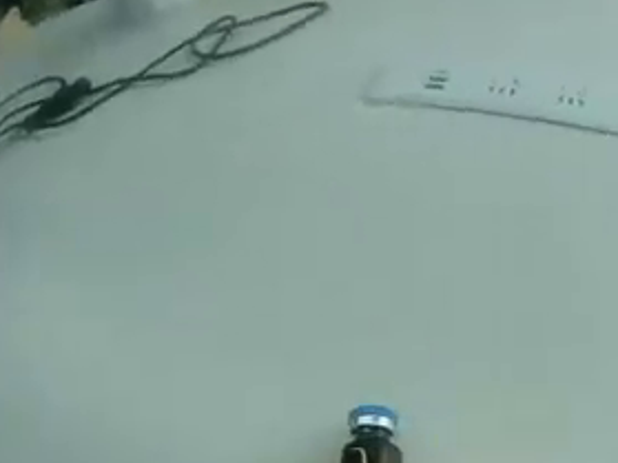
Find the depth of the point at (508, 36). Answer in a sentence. In camera coordinates, the point at (508, 36) has a depth of 31.8 cm.
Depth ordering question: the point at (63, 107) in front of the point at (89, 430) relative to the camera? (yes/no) no
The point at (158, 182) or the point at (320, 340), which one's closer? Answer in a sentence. The nearer to the camera, of the point at (320, 340) and the point at (158, 182), is the point at (320, 340).
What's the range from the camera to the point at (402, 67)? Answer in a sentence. From the lens, the point at (402, 67) is about 30.8 cm away.
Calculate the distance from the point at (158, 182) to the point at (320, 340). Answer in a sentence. A straight line from the point at (158, 182) to the point at (320, 340) would be 16.2 cm long.
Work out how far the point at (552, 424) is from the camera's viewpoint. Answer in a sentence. The point at (552, 424) has a depth from the camera of 12.4 cm.
